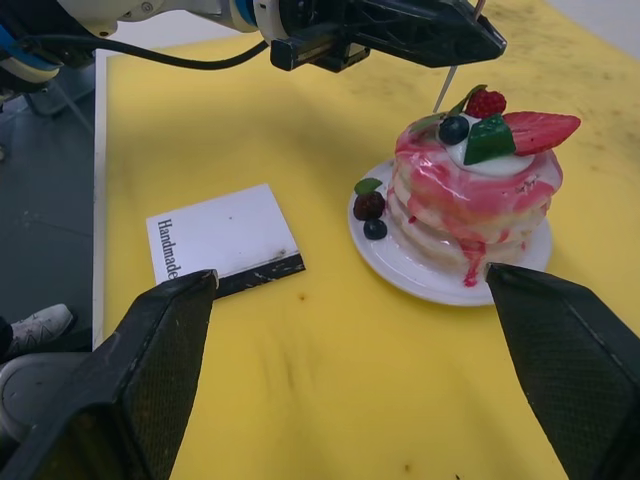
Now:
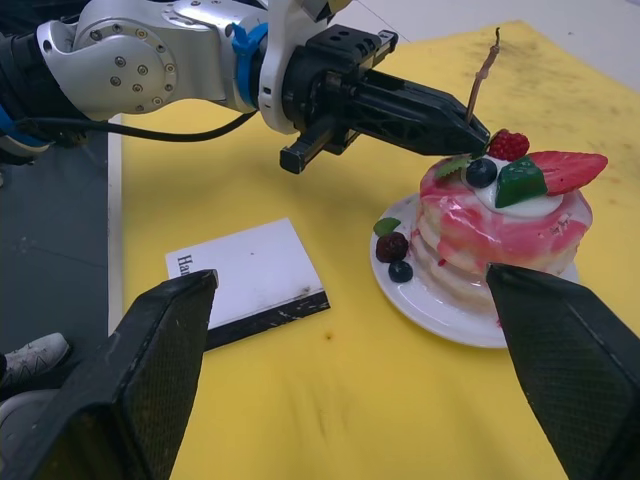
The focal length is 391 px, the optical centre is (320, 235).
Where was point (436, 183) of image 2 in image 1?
[411, 139]
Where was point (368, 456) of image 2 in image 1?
[334, 405]
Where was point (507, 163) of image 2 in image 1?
[479, 120]
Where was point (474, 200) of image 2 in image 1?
[444, 157]
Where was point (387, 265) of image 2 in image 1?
[363, 223]
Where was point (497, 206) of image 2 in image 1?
[465, 163]
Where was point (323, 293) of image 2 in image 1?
[298, 255]
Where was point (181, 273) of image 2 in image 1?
[161, 234]
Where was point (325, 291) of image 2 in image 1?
[300, 253]
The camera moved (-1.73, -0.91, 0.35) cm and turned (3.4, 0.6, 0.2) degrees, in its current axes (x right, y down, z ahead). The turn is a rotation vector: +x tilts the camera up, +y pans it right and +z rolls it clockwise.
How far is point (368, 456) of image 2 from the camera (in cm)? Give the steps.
In image 1: (334, 405)
Lens distortion: small
With the camera's turn undone = (334, 405) rotated by (-3.4, -0.6, -0.2) degrees = (331, 433)
Parallax in x = 331 - 368 = -37 px
Pixels from centre = 331 - 320 = 11 px
Depth = (focal length * move right - pixels from centre * move ahead) / parallax = (391 * (-1.73) - 11 * 0.35) / (-37) = (-676.43 - 3.85) / (-37) = -680.28 / (-37) = 18.4 cm
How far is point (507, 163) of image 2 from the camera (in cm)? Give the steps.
In image 1: (479, 120)
Lens distortion: small
With the camera's turn undone = (479, 120) rotated by (-3.4, -0.6, -0.2) degrees = (471, 145)
Parallax in x = 471 - 507 = -36 px
Pixels from centre = 471 - 320 = 151 px
Depth = (focal length * move right - pixels from centre * move ahead) / parallax = (391 * (-1.73) - 151 * 0.35) / (-36) = (-676.43 - 52.85) / (-36) = -729.28 / (-36) = 20.3 cm
